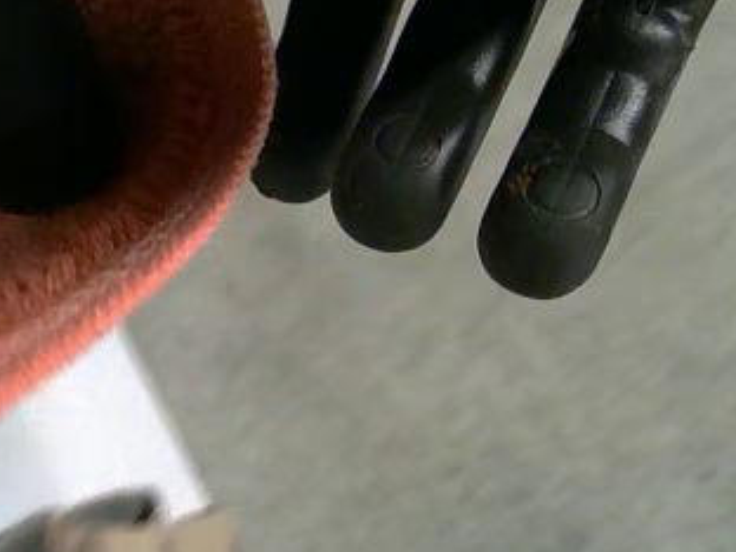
<question>Guess how far the spot at pixel (355, 529) is from the lens. A rough figure will do.</question>
<answer>31 inches.</answer>
<question>Guess how far the spot at pixel (298, 220) is from the lens. A rough figure will do.</question>
<answer>29 inches.</answer>
<question>Guess how far the spot at pixel (402, 425) is from the lens. A rough figure will do.</question>
<answer>30 inches.</answer>
<question>Guess how far the spot at pixel (414, 531) is from the lens. A rough figure will do.</question>
<answer>31 inches.</answer>
